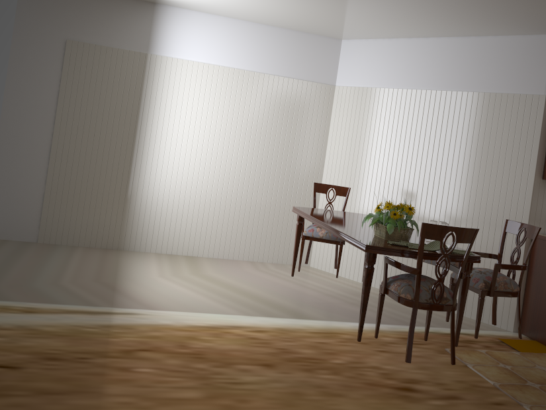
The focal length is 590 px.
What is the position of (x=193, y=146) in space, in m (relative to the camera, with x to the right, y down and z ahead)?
(-0.80, -0.59, 5.90)

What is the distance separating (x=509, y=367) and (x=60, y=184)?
417 cm

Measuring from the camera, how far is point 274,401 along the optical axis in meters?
2.97

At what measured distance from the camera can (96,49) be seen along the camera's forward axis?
219 inches

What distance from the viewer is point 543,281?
4.61 m

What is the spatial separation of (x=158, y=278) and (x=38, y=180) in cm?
165

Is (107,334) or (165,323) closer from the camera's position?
(107,334)

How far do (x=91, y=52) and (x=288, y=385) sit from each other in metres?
3.83

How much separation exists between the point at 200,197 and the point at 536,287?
10.5ft

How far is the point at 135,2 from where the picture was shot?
5587 millimetres

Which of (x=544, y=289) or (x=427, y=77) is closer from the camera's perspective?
(x=544, y=289)

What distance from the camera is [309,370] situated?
3.43 m

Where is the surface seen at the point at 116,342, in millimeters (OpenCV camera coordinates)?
(-886, 775, 3459)

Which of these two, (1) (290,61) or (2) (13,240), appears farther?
(1) (290,61)

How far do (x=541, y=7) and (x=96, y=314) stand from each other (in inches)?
144

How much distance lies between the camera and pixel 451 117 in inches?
205

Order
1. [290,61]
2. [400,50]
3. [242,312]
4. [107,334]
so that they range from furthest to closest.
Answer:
[290,61], [400,50], [242,312], [107,334]

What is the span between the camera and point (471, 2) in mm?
4033

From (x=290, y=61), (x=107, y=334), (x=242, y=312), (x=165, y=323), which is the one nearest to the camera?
(x=107, y=334)

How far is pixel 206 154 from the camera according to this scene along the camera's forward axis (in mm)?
5936

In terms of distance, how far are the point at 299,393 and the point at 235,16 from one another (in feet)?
12.7

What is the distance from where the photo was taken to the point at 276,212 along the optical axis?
20.3 ft

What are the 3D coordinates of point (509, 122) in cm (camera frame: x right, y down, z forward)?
(200, -69, 484)
